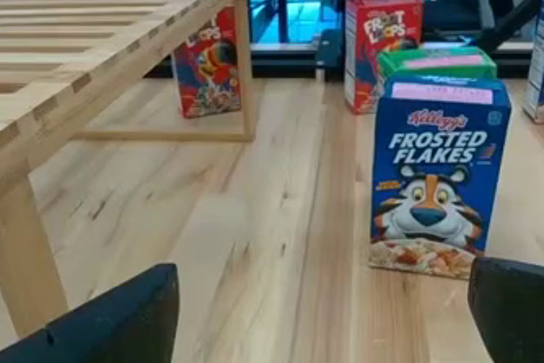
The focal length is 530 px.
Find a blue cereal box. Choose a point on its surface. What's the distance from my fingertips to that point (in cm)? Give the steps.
Where the fingertips would meet: at (322, 285), depth ≈ 11.0 cm
Blue cereal box: at (443, 114), depth ≈ 30.9 cm
Ahead = object depth - fingertip depth = 30.9 - 11.0 = 19.9 cm
Right of the fingertips ≈ 9.0 cm
Down from the fingertips ≈ -6.5 cm
Distance = √(ahead² + right² + down²) = √(19.9² + 9.0² + (-6.5)²) = 22.8 cm
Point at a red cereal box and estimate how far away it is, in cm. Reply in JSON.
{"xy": [206, 56], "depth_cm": 60.8}
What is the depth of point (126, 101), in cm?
69.4
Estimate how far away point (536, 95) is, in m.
0.580
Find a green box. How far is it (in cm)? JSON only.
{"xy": [461, 61], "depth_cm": 35.8}
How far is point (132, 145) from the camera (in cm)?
58.1
